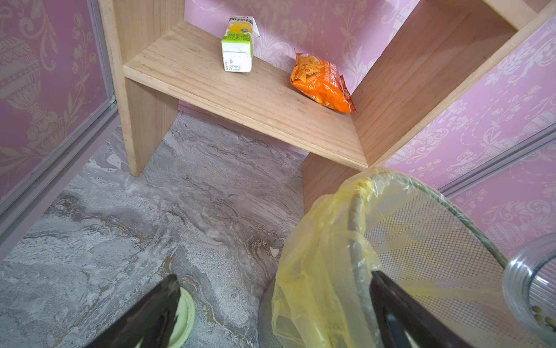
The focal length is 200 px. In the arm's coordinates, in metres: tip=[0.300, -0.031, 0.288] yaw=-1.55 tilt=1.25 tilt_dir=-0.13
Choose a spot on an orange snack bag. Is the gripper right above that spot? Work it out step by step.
Orange snack bag: at (315, 77)
Going straight down, the gripper lands at: (196, 335)
Offset right in the picture: about 0.086 m
Offset up in the picture: about 0.329 m
Picture right, in the arm's axes = (cos(yaw), sin(yaw)) = (cos(-1.55), sin(-1.55)) = (0.021, -1.000)
Picture up, in the arm's axes = (-sin(yaw), cos(yaw)) = (1.000, 0.021)
Move = offset right * picture right + offset up * picture up = 0.086 * (0.021, -1.000) + 0.329 * (1.000, 0.021) = (0.331, -0.079) m
Goal = tip + move = (0.300, -0.031) + (0.331, -0.079) = (0.631, -0.110) m
Distance to move = sqrt(0.331^2 + (-0.079)^2) = 0.340 m
Lined up (within 0.02 m)? 0.340 >= 0.02, so no
